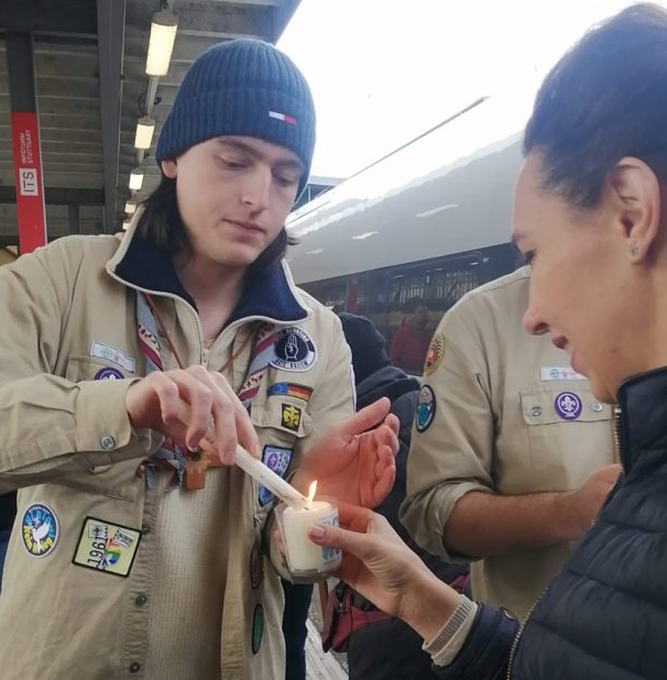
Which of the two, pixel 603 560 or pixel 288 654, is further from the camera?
pixel 288 654

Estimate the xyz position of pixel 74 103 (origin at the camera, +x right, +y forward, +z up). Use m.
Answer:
(-3.49, 9.94, 3.17)

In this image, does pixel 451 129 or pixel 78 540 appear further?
pixel 451 129

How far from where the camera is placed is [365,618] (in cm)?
209

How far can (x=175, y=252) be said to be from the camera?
158 cm

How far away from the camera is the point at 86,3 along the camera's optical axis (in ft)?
22.7

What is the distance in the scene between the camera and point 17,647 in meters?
1.31

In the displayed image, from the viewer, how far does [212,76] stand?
1623 mm

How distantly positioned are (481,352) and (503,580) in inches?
22.0

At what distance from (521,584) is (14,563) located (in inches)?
44.0

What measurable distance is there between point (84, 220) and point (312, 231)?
1333 cm

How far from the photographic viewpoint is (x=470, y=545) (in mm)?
1631

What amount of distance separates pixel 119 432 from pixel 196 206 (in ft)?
1.88

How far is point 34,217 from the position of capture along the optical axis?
8.30m

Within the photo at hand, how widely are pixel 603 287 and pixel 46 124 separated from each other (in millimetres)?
11336

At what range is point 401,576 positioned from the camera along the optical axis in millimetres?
1316

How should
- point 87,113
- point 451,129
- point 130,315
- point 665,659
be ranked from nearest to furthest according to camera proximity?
point 665,659
point 130,315
point 451,129
point 87,113

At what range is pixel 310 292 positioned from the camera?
8575mm

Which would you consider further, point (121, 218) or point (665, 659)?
point (121, 218)

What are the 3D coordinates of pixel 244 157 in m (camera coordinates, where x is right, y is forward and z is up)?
(-0.19, 1.59, 0.39)

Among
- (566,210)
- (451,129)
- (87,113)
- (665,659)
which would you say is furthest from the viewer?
(87,113)

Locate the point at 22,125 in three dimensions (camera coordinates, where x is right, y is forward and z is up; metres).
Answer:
(-3.28, 7.80, 2.26)

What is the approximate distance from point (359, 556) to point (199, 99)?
1.02 meters
